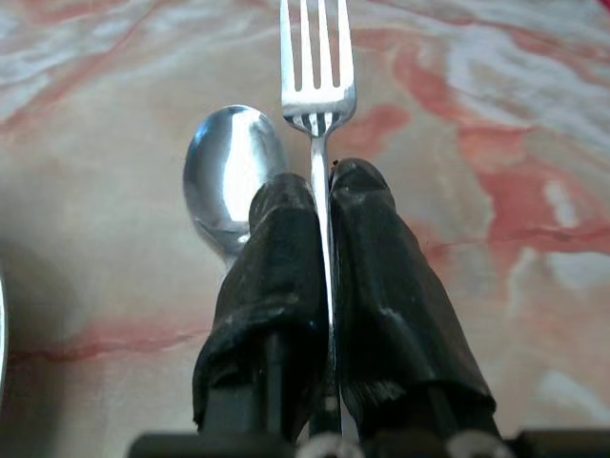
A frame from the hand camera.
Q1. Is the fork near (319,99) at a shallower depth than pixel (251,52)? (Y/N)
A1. Y

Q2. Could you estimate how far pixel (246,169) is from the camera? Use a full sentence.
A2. The estimated depth of pixel (246,169) from the camera is 13.2 centimetres.

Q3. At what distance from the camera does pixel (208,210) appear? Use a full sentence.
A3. The distance from the camera to pixel (208,210) is 13.1 centimetres.

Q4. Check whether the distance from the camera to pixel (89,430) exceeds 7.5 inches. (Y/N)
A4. N

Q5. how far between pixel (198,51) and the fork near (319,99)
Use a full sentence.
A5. Measured point to point, pixel (198,51) and the fork near (319,99) are 11.9 centimetres apart.

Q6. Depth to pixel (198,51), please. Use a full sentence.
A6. From the lens, pixel (198,51) is about 20.7 centimetres away.

